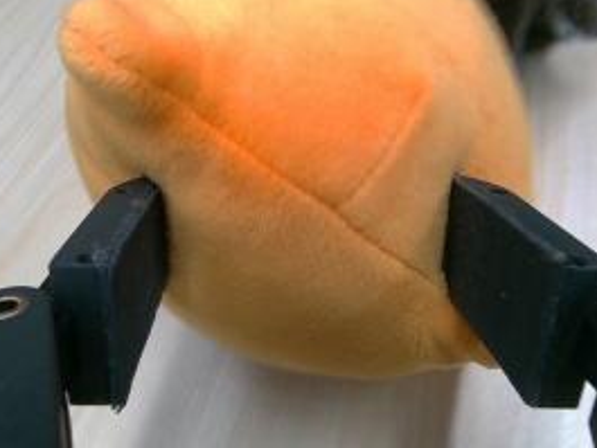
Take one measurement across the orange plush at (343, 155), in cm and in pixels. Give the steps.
Real size: about 9.8 cm
Edge pixels: (69, 110), (529, 186)
Apparent size = sqrt((529 - 69)^2 + (186 - 110)^2) = 466 px
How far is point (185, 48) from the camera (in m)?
0.08
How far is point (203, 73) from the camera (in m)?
0.09
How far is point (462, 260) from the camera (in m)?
0.09
